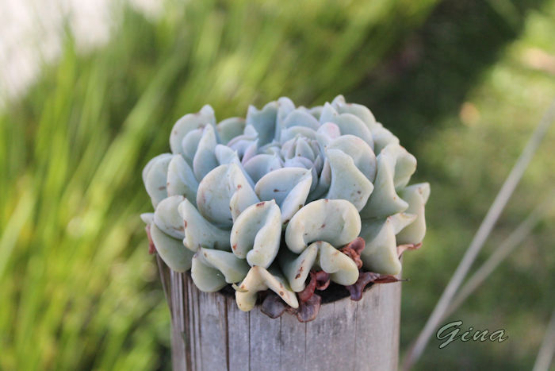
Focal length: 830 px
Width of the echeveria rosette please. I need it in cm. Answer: 12.5 cm
